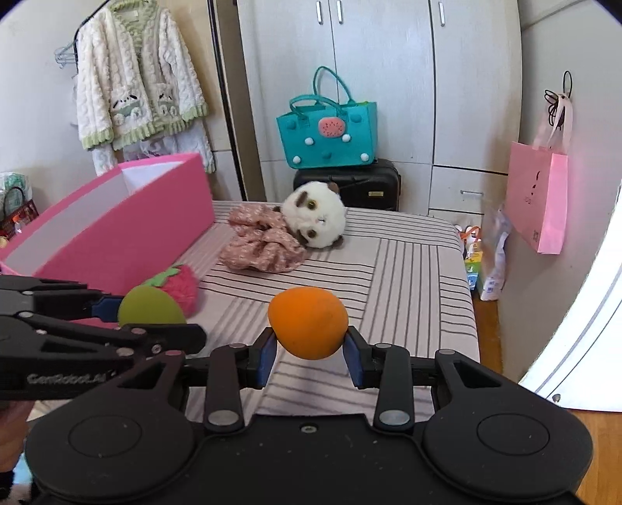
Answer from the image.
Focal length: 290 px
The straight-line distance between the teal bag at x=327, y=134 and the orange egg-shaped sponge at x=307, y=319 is 82.9 cm.
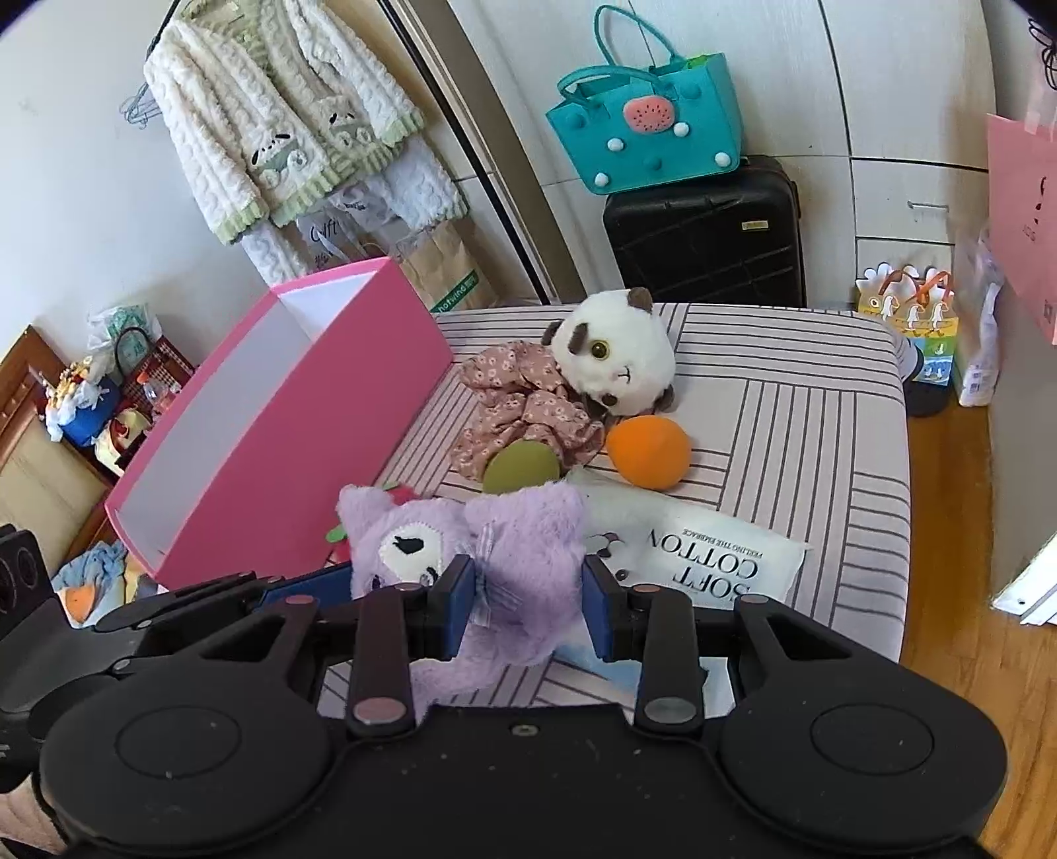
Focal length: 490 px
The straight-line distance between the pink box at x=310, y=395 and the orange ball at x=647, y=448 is 21.7 cm.
